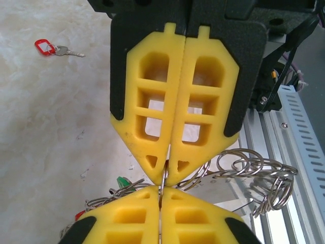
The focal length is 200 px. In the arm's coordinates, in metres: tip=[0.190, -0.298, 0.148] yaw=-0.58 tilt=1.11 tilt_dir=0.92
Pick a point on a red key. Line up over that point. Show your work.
Red key: pixel (50, 48)
Going straight down, the gripper lands at: (141, 238)
Gap right in the picture ≈ -0.172 m
Gap up in the picture ≈ 0.277 m
Picture right, in the arm's axes = (cos(yaw), sin(yaw)) = (cos(-0.58), sin(-0.58)) = (0.836, -0.548)
Picture up, in the arm's axes = (-sin(yaw), cos(yaw)) = (0.548, 0.836)
Move = gap right * picture right + gap up * picture up = -0.172 * (0.836, -0.548) + 0.277 * (0.548, 0.836) = (0.008, 0.326) m
Target = tip + move = (0.190, -0.298) + (0.008, 0.326) = (0.198, 0.028) m
Length of the move = sqrt(0.008^2 + 0.326^2) = 0.326 m
Lined up before the move (within 0.02 m)? 0.326 >= 0.02, so no
